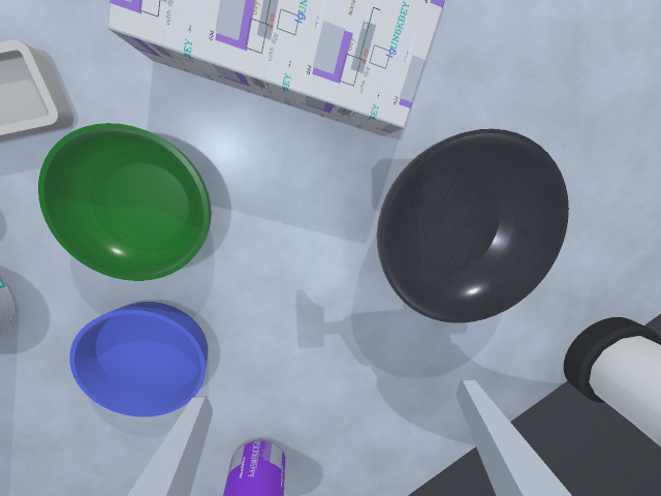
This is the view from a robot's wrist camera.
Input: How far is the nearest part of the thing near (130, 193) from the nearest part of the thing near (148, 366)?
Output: 0.027m
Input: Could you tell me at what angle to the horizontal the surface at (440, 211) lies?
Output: 0°
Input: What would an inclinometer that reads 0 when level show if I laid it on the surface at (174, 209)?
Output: 0°
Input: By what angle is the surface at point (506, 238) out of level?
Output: 33°
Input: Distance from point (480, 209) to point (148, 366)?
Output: 0.307m
